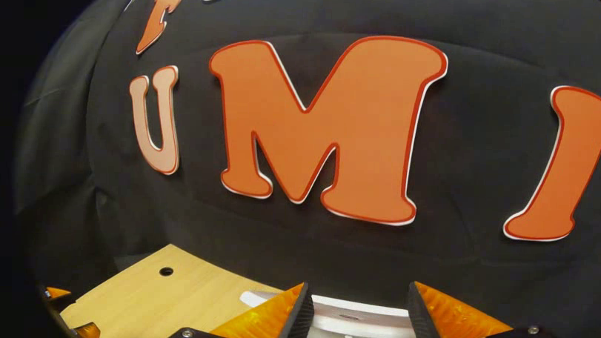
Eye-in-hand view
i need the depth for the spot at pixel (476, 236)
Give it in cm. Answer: Around 27.7 cm.
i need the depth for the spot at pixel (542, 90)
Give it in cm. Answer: Around 16.1 cm.
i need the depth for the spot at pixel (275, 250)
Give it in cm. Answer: Around 48.3 cm.
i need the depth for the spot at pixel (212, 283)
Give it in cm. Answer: Around 61.3 cm.
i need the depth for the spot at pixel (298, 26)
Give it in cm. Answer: Around 27.3 cm.
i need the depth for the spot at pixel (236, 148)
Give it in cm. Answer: Around 39.5 cm.
